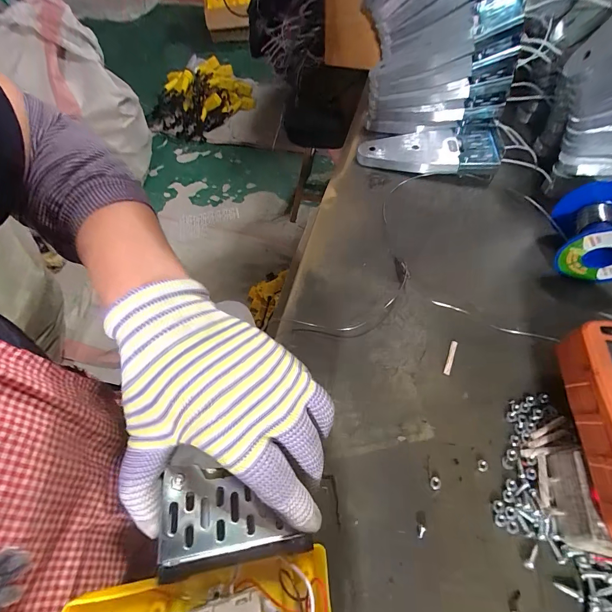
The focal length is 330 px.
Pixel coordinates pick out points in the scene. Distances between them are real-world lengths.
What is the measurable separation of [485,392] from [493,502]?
7.6cm

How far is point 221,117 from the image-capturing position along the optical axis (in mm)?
1761

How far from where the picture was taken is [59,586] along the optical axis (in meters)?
0.17

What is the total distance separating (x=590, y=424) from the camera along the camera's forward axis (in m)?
0.19

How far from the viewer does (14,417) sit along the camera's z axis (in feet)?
0.54

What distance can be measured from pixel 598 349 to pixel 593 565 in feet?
0.42

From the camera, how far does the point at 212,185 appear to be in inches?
60.58

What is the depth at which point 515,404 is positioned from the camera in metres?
0.25

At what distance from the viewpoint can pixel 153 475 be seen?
17.4 centimetres

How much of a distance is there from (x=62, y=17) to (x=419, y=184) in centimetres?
135.7

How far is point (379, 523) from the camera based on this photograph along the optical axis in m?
0.21

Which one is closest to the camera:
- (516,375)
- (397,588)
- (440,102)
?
(397,588)

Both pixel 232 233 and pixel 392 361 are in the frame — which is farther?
pixel 232 233

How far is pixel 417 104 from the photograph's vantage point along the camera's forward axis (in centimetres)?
40.6

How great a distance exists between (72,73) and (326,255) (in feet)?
4.51

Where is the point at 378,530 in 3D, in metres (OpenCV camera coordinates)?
(0.046, 0.144, 0.209)

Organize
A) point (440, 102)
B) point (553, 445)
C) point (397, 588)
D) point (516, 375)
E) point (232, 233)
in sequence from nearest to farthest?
point (397, 588)
point (553, 445)
point (516, 375)
point (440, 102)
point (232, 233)

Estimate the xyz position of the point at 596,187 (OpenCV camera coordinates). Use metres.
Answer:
(0.261, -0.107, 0.293)

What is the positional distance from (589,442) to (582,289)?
16.2 centimetres

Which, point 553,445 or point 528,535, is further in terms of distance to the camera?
point 553,445

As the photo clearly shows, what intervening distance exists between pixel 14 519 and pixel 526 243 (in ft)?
1.47

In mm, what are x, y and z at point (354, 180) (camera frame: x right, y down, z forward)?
(60, -153, 398)

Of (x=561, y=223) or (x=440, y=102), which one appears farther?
(x=440, y=102)
